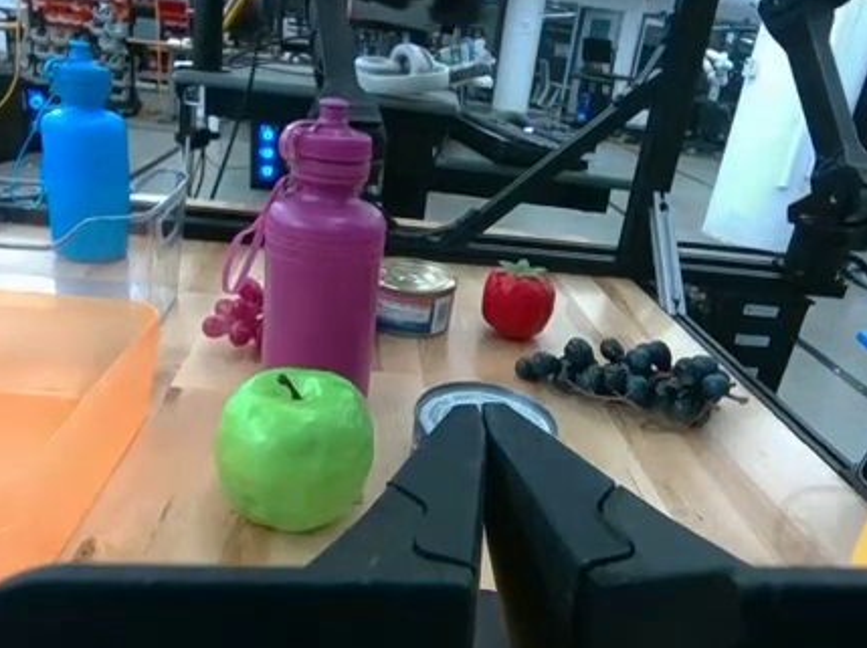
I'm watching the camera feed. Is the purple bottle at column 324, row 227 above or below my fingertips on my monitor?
The purple bottle at column 324, row 227 appears above the fingertips in the picture.
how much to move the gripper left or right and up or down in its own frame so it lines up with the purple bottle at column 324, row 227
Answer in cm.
Go 6.8 cm left and 2.8 cm down.
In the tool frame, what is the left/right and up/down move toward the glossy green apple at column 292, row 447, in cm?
Move 7.0 cm left and 10.4 cm down.
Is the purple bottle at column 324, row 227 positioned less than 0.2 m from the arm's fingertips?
no
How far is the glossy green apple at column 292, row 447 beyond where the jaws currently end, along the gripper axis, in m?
Estimated 0.163 m.
